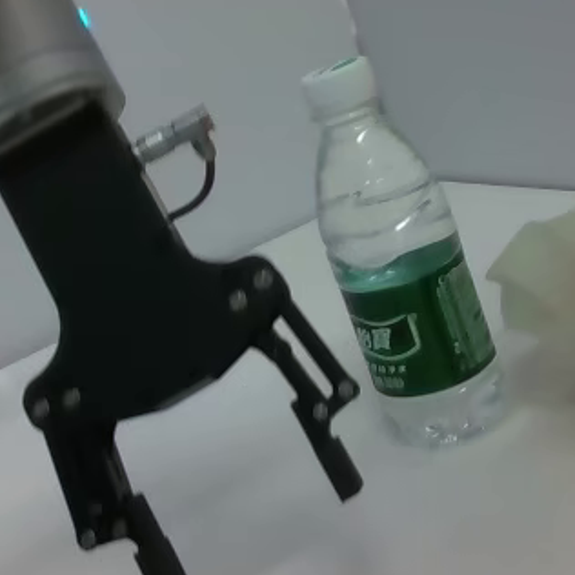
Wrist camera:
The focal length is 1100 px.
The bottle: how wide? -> 57 millimeters.
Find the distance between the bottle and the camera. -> 478 millimeters.
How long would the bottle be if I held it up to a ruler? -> 177 millimeters.
